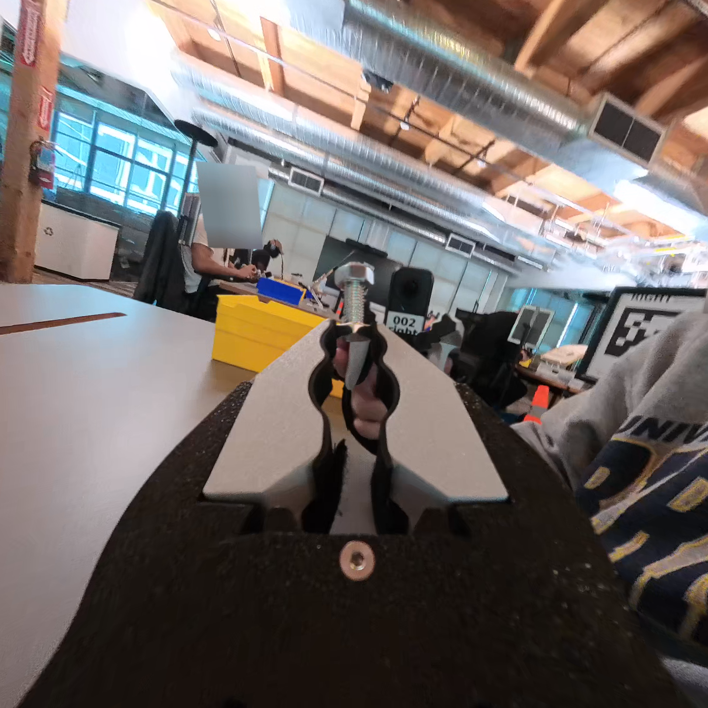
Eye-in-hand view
**Which one is more in the foreground, the silver hex-head bolt @ 353,302 or the yellow bin @ 253,333? Answer in JSON.**
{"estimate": "silver hex-head bolt"}

**Please tell me the depth of the surface at 28,52 as seen from the camera. Answer in m. Answer in JSON.**
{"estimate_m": 2.29}

**What depth would a depth sensor at the camera report for the surface at 367,501 (m)? Answer in JSON.**
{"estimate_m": 0.26}

**Depth of the grey table @ 96,402 from the viewer (m)? Answer in JSON.**
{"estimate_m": 0.27}

**Determine whether the surface at 157,248 is positioned at a distance of less than 3 m from the camera. Answer in JSON.**
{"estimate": true}

**Estimate how far from the lens the surface at 615,102 is. Answer in m. Answer in JSON.**
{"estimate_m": 2.29}

**Between the surface at 89,269 and the surface at 641,84, which is further from where the shot was taken? Answer in JSON.**
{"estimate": "surface at 89,269"}

